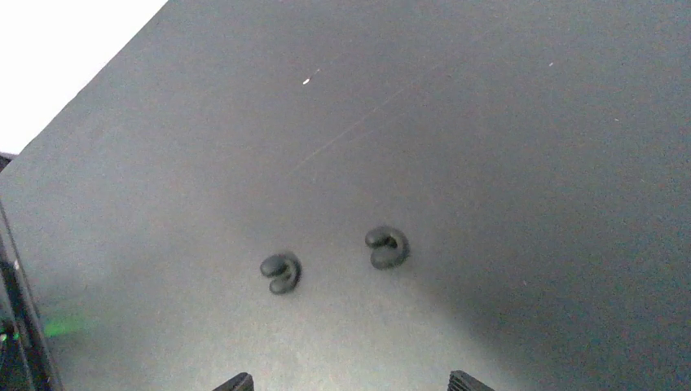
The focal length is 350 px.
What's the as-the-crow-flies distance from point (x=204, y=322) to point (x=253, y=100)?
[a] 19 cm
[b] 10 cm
[a]
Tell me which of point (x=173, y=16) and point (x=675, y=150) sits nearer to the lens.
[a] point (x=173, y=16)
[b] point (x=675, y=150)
[b]
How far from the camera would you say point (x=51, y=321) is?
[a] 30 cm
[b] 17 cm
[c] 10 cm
[a]
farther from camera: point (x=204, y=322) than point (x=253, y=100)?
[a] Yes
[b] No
[b]
